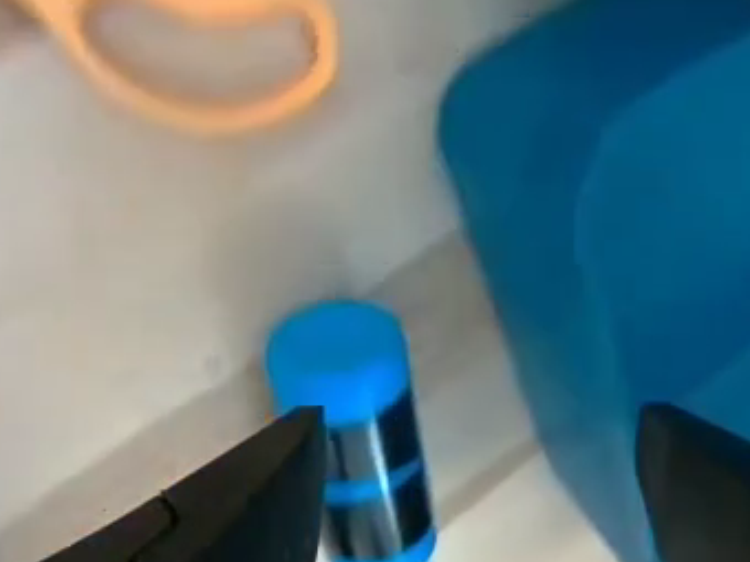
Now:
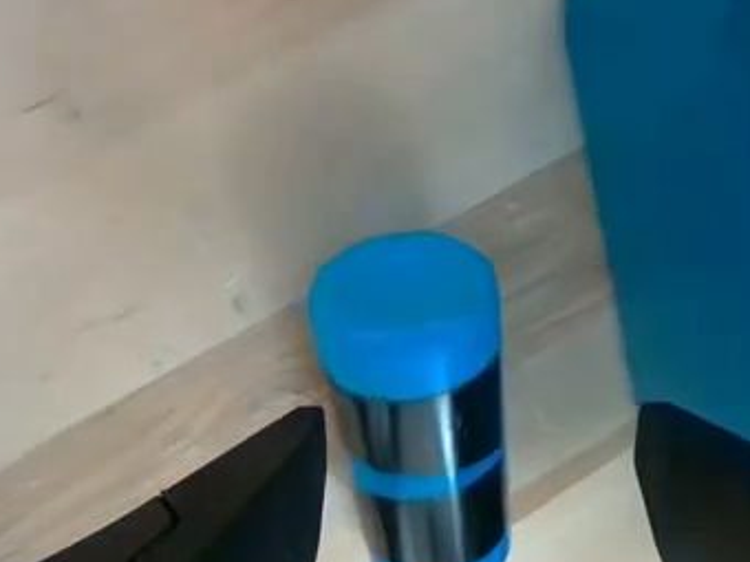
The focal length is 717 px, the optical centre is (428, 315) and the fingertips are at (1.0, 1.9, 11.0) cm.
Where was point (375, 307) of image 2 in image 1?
[313, 361]
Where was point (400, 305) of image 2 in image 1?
[331, 358]
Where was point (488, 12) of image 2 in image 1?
[384, 140]
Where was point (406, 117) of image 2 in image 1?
[328, 219]
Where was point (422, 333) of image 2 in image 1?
[348, 378]
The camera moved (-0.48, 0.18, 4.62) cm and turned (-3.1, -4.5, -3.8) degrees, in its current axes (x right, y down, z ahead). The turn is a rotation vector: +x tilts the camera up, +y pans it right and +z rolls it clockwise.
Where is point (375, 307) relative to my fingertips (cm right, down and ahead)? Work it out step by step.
In image 1: (313, 361)
Lens distortion: small
With the camera's turn undone = (313, 361) rotated by (3.1, 4.5, 3.8) degrees = (369, 316)
Shift in y = 316 − 307 = 9 px, too small to triangulate
Depth ≈ 11.8 cm
Right of the camera = (x − centre x) × depth / focal length = (375 − 428) × 11.8 / 717 = -0.9 cm
Down from the camera = (y − centre y) × depth / focal length = (307 − 315) × 11.8 / 717 = -0.1 cm
From the fingertips = (right, down, depth) − fingertips = (-0.9, -0.1, 11.8) − (1.0, 1.9, 11.0) = (-1.9, -2.0, 0.8) cm
If I closed now, would that point be between the fingertips? maybe
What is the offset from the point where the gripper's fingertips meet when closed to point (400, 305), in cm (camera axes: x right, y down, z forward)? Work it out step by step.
In image 1: (331, 358)
Lens distortion: small, but the point shifts too little to triangulate reliably
Depth ≈ 11.8 cm
Right of the camera = (x − centre x) × depth / focal length = (400 − 428) × 11.8 / 717 = -0.5 cm
Down from the camera = (y − centre y) × depth / focal length = (305 − 315) × 11.8 / 717 = -0.2 cm
From the fingertips = (right, down, depth) − fingertips = (-0.5, -0.2, 11.8) − (1.0, 1.9, 11.0) = (-1.5, -2.1, 0.8) cm
If I closed now, would that point be between the fingertips? maybe
